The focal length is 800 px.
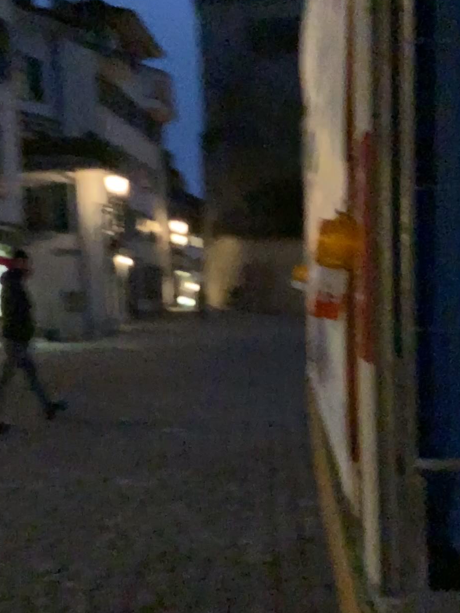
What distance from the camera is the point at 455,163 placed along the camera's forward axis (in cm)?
176

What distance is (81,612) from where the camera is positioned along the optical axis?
3025mm

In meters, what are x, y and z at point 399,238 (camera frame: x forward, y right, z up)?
(1.75, 0.37, 0.15)

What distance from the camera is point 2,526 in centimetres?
416

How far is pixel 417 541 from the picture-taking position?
1.75 metres

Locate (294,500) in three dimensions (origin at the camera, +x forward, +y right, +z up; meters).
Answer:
(4.18, 0.34, -1.02)

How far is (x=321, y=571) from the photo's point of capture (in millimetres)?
3180

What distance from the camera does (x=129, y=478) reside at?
4955 millimetres

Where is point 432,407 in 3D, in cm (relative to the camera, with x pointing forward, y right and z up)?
(179, 46, -23)

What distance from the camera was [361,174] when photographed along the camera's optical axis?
1736 millimetres

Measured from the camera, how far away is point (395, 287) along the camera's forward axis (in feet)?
5.73

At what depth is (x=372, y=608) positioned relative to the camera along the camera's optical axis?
1725mm
